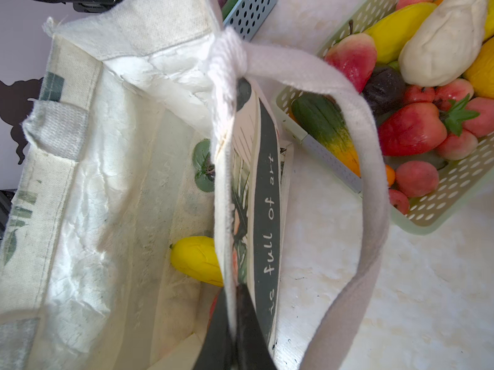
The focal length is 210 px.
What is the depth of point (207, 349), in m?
0.061
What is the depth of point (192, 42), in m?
0.118
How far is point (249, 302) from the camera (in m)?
0.080
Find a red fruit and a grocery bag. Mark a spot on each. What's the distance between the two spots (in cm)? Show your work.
Red fruit: pixel (413, 131), depth: about 23.9 cm
Grocery bag: pixel (149, 86), depth: about 17.2 cm
Difference in the image plane: about 27.5 cm
Depth difference = 23.9 - 17.2 = 6.7 cm
Straight-line distance = sqrt(difference in the image plane^2 + depth difference^2) = sqrt(27.5^2 + 6.7^2) = 28.3 cm
